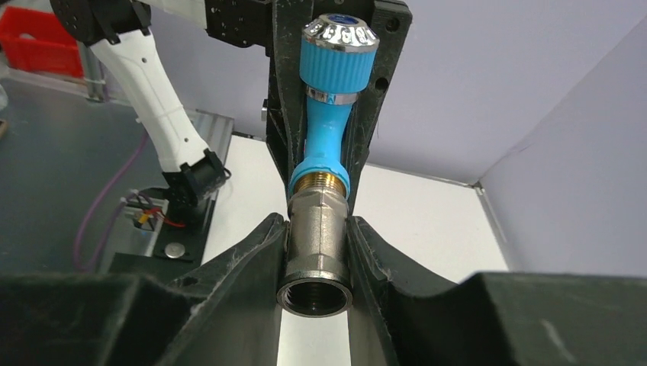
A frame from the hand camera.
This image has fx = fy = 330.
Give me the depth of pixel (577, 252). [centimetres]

Roughly 67.6 cm.

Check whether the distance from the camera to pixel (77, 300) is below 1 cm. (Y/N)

N.

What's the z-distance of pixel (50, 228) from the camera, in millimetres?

520 mm.

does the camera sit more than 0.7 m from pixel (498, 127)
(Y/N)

Y.

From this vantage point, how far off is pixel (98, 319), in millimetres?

It's roughly 31 mm from the lens.

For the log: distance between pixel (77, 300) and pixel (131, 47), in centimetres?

Roughly 48.2 cm in a straight line.

